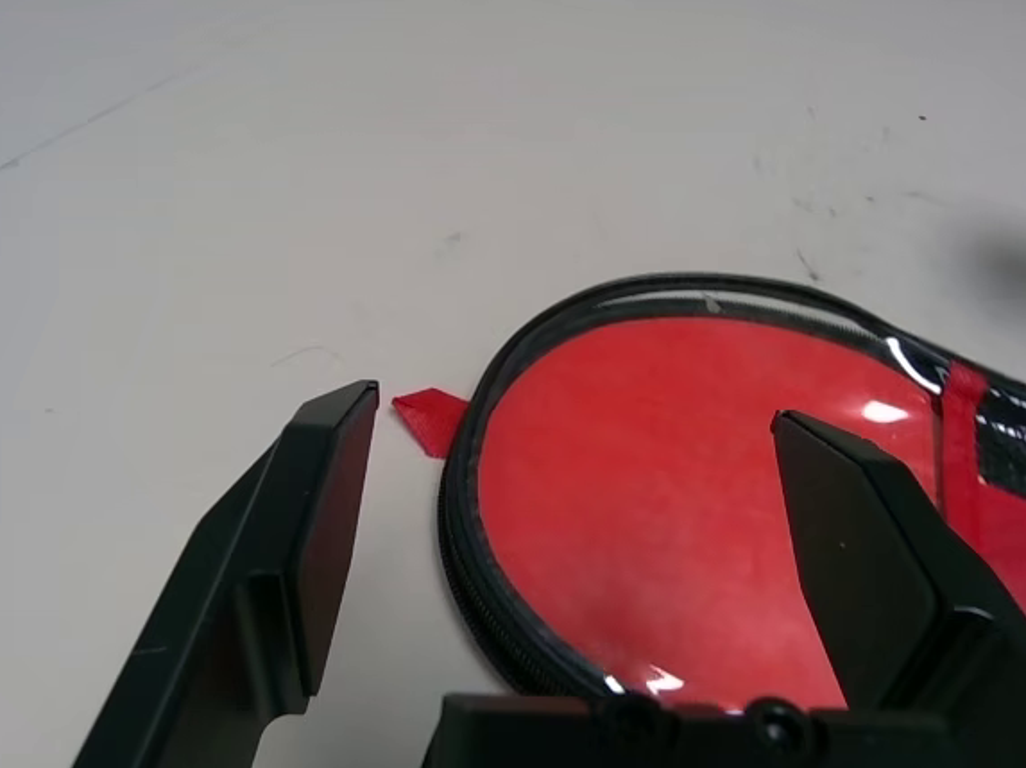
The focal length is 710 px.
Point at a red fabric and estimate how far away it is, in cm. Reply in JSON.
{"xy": [432, 412], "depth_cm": 25.8}
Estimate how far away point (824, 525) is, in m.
0.107
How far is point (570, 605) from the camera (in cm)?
20.8
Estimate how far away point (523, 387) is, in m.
0.255
